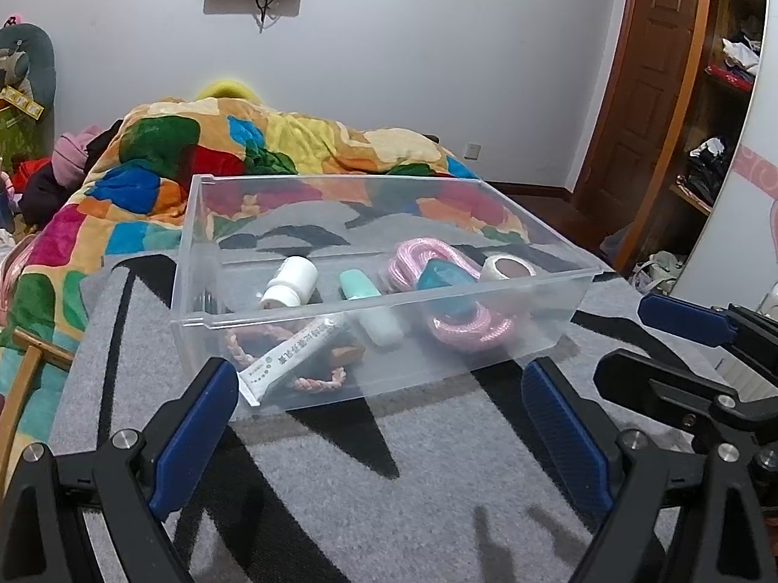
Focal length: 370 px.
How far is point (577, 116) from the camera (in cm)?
209.5
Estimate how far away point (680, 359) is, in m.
0.255
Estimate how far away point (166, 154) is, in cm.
57.6
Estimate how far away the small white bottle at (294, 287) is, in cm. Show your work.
Physical size: about 2.7 cm
Edges: (272, 278), (310, 295)
Apparent size = sqrt((310 - 272)^2 + (295 - 278)^2) = 42 px
Distance = focal length * physical size / apparent size = 370 * 2.7 / 42 = 23.8 cm
